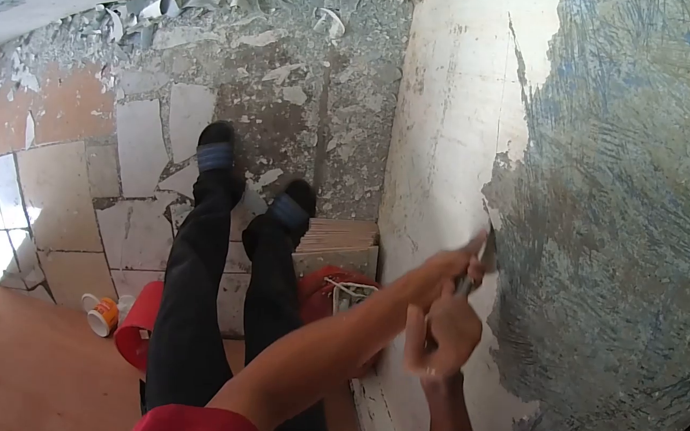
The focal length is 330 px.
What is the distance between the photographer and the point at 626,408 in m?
0.176

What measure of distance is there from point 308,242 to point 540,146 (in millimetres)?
662

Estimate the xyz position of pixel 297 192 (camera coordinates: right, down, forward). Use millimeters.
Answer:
(-141, -68, 962)

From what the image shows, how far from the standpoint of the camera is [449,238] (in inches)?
21.52

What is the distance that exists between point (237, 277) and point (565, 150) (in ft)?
3.336

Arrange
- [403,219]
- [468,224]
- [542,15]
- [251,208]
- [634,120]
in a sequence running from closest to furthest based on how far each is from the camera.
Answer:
[634,120], [542,15], [468,224], [403,219], [251,208]

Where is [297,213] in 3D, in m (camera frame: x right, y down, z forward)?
(-0.134, -0.006, 0.935)

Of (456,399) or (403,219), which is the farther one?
(403,219)

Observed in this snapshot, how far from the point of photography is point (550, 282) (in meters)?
0.306

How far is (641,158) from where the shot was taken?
0.194 metres

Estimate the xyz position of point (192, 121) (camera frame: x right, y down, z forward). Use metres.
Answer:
(-0.433, -0.268, 0.831)

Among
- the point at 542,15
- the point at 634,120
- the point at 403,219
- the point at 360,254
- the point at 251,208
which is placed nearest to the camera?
the point at 634,120

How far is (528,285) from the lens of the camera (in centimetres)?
34.1

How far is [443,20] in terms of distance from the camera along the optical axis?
0.570 metres

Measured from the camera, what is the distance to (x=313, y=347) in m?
0.290

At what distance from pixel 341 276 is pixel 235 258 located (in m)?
0.395

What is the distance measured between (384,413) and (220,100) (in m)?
0.981

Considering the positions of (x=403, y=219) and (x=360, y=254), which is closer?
(x=403, y=219)

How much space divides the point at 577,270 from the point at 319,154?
74.8 centimetres

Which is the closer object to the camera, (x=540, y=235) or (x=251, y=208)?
(x=540, y=235)

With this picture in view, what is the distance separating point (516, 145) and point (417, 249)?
0.353 metres

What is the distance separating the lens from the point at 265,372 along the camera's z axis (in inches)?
10.50

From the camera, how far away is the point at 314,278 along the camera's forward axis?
2.741ft
